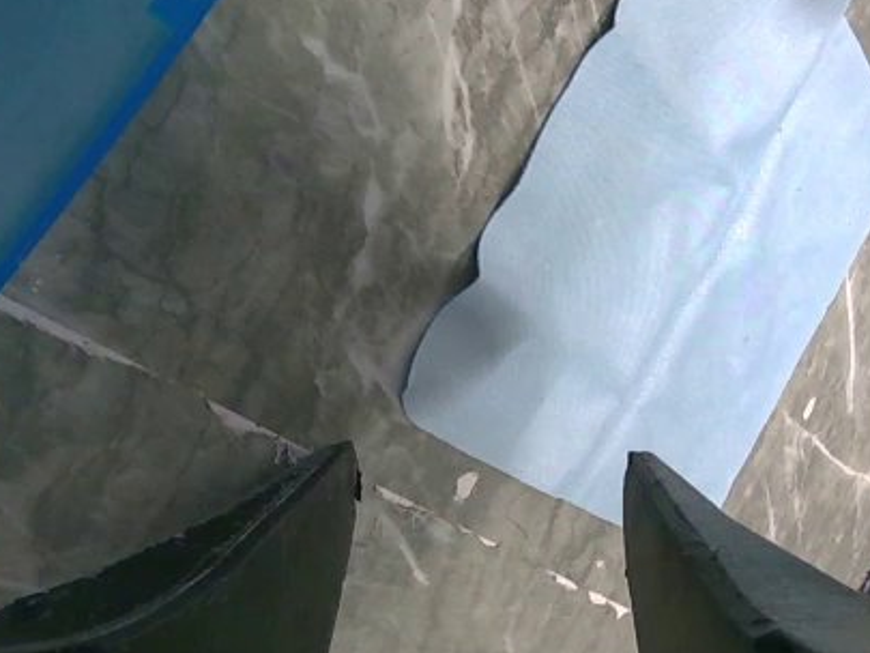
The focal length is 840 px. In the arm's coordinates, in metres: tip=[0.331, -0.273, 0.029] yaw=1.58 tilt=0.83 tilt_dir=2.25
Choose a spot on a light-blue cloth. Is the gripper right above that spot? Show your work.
Light-blue cloth: at (664, 256)
Going straight down, the gripper lands at: (421, 429)
Error right in the image ~ 0.068 m
Error up in the image ~ 0.022 m
Image right, in the arm's axes = (cos(yaw), sin(yaw)) = (cos(1.58), sin(1.58)) = (-0.009, 1.000)
Image up, in the arm's axes = (-sin(yaw), cos(yaw)) = (-1.000, -0.009)
Move = error right * image right + error up * image up = 0.068 * (-0.009, 1.000) + 0.022 * (-1.000, -0.009) = (-0.023, 0.068) m
Goal = tip + move = (0.331, -0.273) + (-0.023, 0.068) = (0.308, -0.205) m
Length of the move = sqrt((-0.023)**2 + 0.068**2) = 0.072 m
Lined up (within 0.02 m)? 0.072 >= 0.02, so no
